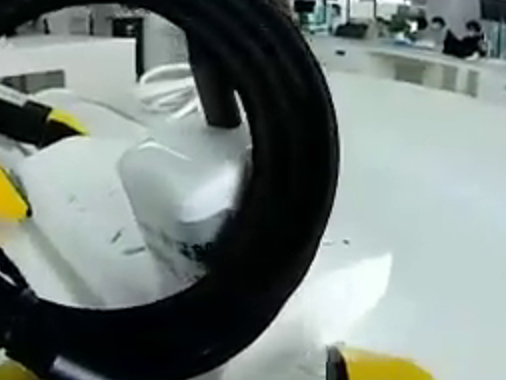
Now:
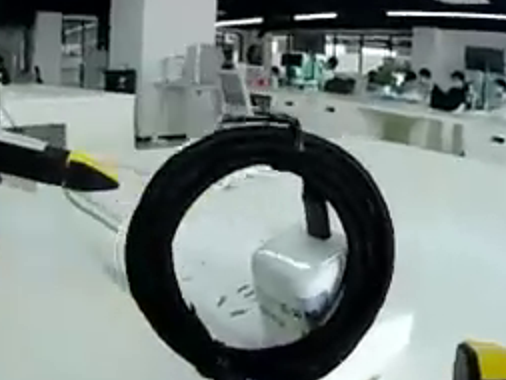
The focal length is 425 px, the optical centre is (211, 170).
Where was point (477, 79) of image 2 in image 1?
[491, 28]
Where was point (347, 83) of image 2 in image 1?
[358, 27]
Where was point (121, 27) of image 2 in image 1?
out of view
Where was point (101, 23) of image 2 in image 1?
out of view
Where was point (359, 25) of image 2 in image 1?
out of view
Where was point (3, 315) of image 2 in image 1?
out of view
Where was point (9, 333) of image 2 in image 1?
out of view
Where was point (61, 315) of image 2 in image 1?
out of view
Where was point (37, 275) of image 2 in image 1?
out of view
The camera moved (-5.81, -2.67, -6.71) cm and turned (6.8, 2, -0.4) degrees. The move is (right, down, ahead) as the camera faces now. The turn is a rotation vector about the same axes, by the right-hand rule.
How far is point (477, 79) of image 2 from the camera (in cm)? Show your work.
In image 1: (491, 28)
Lens distortion: too large to triangulate
Depth by eye ≈ 412.4 cm
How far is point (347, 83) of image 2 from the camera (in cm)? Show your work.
In image 1: (358, 27)
Lens distortion: too large to triangulate
Depth by eye ≈ 392.1 cm
